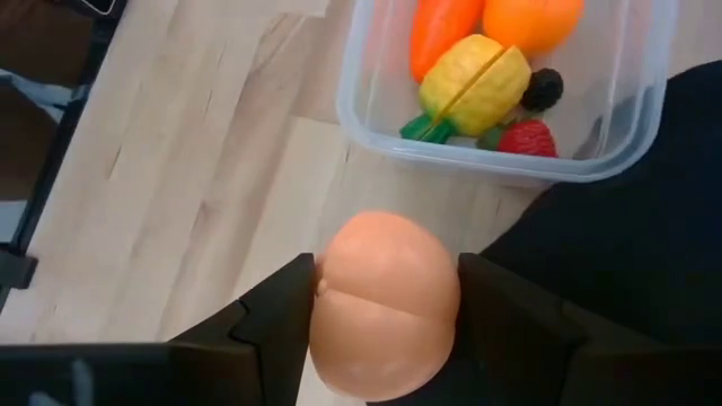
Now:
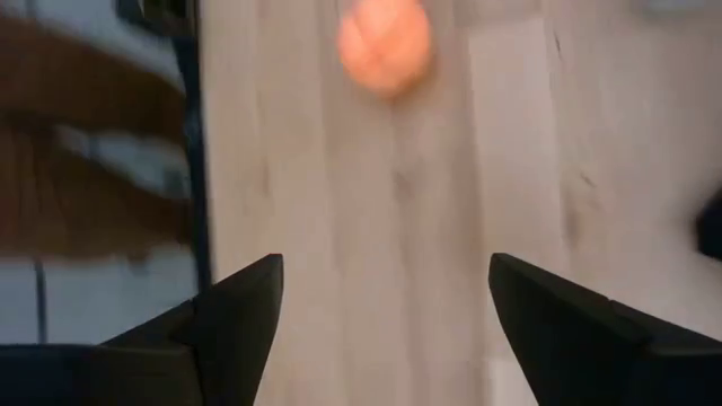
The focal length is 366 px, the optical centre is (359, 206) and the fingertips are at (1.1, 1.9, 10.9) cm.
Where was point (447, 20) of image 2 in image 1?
[282, 106]
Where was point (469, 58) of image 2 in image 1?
[290, 134]
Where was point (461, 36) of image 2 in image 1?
[290, 120]
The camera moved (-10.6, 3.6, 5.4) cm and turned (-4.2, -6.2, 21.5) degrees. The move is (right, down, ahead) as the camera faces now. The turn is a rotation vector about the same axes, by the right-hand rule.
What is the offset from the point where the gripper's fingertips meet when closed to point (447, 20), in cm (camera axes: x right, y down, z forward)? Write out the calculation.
In image 1: (282, 106)
Lens distortion: small
Without the rotation = (282, 106) rotated by (4.2, 6.2, -21.5) degrees = (285, 108)
Shift in x = 285 - 447 = -162 px
Pixels from centre = 285 - 359 = -74 px
Depth = (focal length · move right - pixels from centre · move ahead) / shift = (366 · (-10.6) - (-74) · 5.4) / (-162) = (-3879.6 - (-399.6)) / (-162) = -3480 / (-162) = 21.5 cm
Right of the camera = (x - centre x) · depth / focal length = (447 - 359) · 21.5 / 366 = 5.2 cm
Down from the camera = (y - centre y) · depth / focal length = (20 - 206) · 21.5 / 366 = -10.9 cm
From the fingertips = (right, down, depth) - fingertips = (5.2, -10.9, 21.5) - (1.1, 1.9, 10.9) = (4.1, -12.8, 10.6) cm
If I closed now, would that point be between the fingertips? no
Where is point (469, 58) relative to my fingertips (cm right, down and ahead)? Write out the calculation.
In image 1: (290, 134)
Lens distortion: small
Without the rotation = (290, 134) rotated by (4.2, 6.2, -21.5) degrees = (302, 131)
Shift in x = 302 - 469 = -167 px
Pixels from centre = 302 - 359 = -57 px
Depth = (focal length · move right - pixels from centre · move ahead) / shift = (366 · (-10.6) - (-57) · 5.4) / (-167) = (-3879.6 - (-307.8)) / (-167) = -3571.8 / (-167) = 21.4 cm
Right of the camera = (x - centre x) · depth / focal length = (469 - 359) · 21.4 / 366 = 6.4 cm
Down from the camera = (y - centre y) · depth / focal length = (58 - 206) · 21.4 / 366 = -8.7 cm
From the fingertips = (right, down, depth) - fingertips = (6.4, -8.7, 21.4) - (1.1, 1.9, 10.9) = (5.3, -10.6, 10.5) cm
If I closed now, would that point be between the fingertips? no
